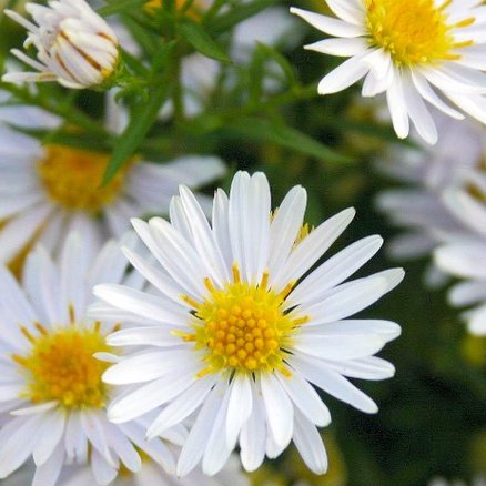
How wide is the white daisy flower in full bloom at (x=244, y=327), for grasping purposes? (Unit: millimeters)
approximately 28 millimeters
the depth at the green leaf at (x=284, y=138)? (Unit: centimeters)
approximately 14.6 centimeters
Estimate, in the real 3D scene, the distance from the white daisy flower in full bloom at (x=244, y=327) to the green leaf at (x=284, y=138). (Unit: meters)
approximately 0.023 meters
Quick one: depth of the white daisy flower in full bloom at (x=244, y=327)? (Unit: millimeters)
approximately 133 millimeters
